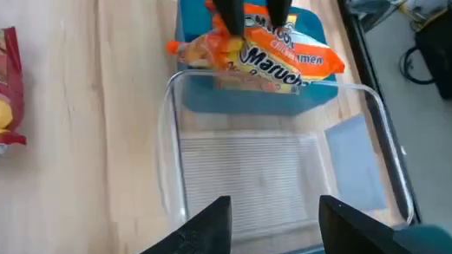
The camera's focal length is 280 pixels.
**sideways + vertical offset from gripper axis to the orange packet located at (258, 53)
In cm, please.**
0.6cm left; 5.5cm up.

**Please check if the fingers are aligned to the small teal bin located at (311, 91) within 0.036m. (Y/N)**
N.

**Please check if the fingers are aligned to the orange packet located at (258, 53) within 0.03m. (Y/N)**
N.

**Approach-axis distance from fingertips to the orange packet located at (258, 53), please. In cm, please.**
13.4cm.

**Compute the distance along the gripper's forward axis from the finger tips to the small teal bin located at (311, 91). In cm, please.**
22.5cm.

